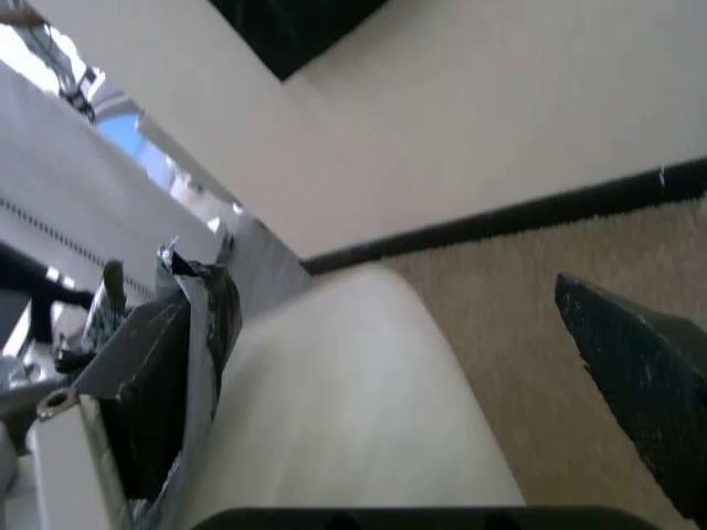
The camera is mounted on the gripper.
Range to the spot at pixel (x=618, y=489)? 426 millimeters
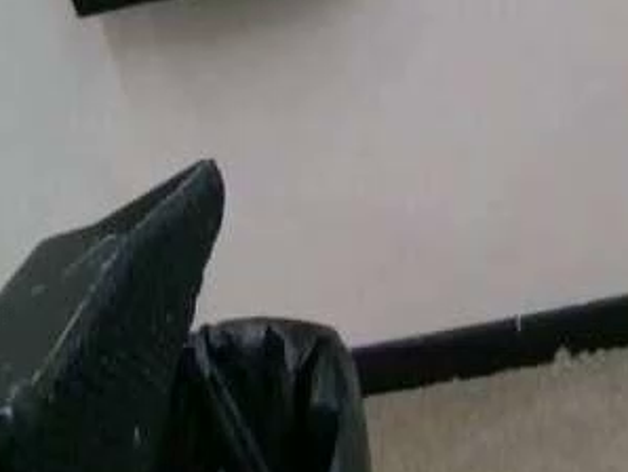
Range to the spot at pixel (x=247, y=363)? 478 millimeters
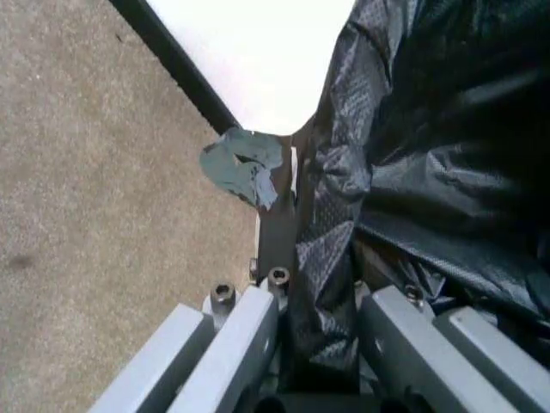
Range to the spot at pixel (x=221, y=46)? 427 millimeters
